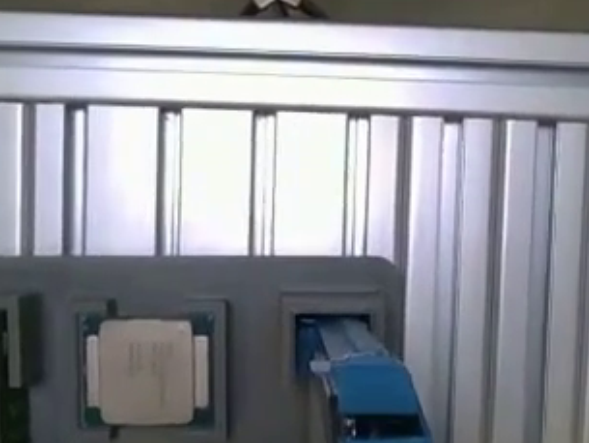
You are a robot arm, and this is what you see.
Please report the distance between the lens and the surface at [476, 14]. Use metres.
1.132 m
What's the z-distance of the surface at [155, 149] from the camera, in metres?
0.323 m
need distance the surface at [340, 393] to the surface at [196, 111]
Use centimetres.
18.7 cm
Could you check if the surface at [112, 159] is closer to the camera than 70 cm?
yes
